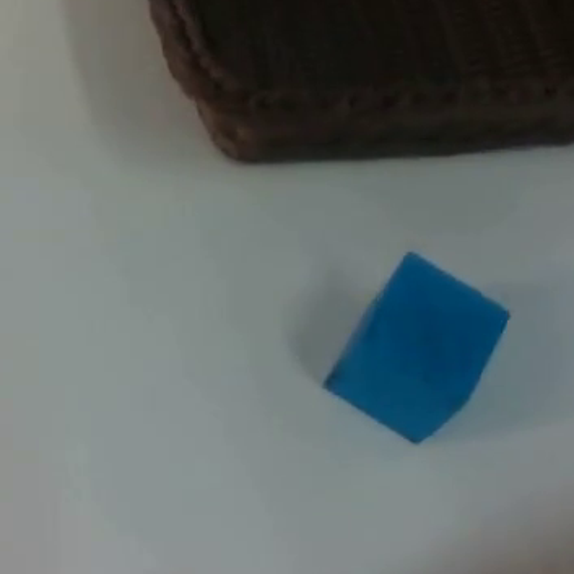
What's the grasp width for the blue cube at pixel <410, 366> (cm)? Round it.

about 5 centimetres

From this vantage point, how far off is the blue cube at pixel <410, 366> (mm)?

about 396 millimetres

